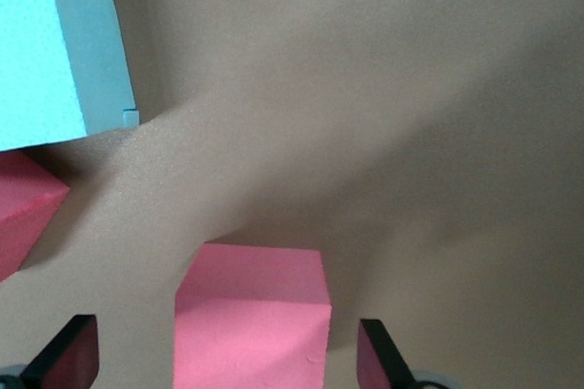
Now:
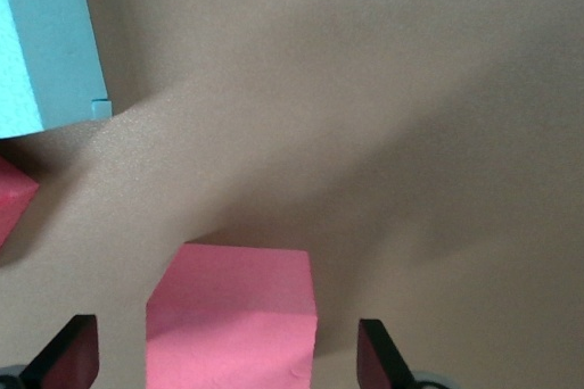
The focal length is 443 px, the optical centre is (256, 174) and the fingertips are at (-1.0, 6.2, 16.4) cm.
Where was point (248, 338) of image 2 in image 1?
[267, 326]
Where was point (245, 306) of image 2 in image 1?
[264, 298]
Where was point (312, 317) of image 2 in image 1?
[326, 307]
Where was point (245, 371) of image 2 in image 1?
[264, 357]
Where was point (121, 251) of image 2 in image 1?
[145, 251]
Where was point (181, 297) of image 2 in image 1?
[203, 292]
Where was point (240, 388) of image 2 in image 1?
[260, 373]
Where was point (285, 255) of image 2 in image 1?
[298, 253]
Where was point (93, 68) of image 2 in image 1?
[124, 81]
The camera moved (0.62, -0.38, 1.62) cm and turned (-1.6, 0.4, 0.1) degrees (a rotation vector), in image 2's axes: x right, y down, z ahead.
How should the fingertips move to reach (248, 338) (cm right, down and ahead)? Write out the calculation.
Match in image 1: (267, 326)
Lens distortion: small
Corrected for the turn = (267, 326) rotated by (1.6, -0.4, -0.1) degrees = (264, 312)
Disparity in y = 312 − 338 = -26 px
Pixels from centre = 312 − 174 = 138 px
Depth = (focal length × move down − pixels from centre × move ahead) / disparity = (443 × (-0.38) − 138 × 1.62) / (-26) = (-168.34 − 223.56) / (-26) = -391.9 / (-26) = 15.1 cm
Right of the camera = (x − centre x) × depth / focal length = (248 − 256) × 15.1 / 443 = -0.3 cm
Down from the camera = (y − centre y) × depth / focal length = (338 − 174) × 15.1 / 443 = 5.6 cm
Offset = (right, down, depth) − fingertips = (-0.3, 5.6, 15.1) − (-1.0, 6.2, 16.4) = (0.7, -0.6, -1.3) cm
Would the fingertips close on that exact spot? yes
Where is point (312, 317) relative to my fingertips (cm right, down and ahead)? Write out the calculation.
Match in image 1: (326, 307)
Lens distortion: small
Corrected for the turn = (326, 307) rotated by (1.6, -0.4, -0.1) degrees = (323, 293)
Disparity in y = 293 − 317 = -24 px
Pixels from centre = 293 − 174 = 119 px
Depth = (focal length × move down − pixels from centre × move ahead) / disparity = (443 × (-0.38) − 119 × 1.62) / (-24) = (-168.34 − 192.78) / (-24) = -361.12 / (-24) = 15.0 cm
Right of the camera = (x − centre x) × depth / focal length = (312 − 256) × 15.0 / 443 = 1.9 cm
Down from the camera = (y − centre y) × depth / focal length = (317 − 174) × 15.0 / 443 = 4.8 cm
Offset = (right, down, depth) − fingertips = (1.9, 4.8, 15.0) − (-1.0, 6.2, 16.4) = (2.9, -1.4, -1.4) cm
Would the fingertips close on that exact spot? maybe
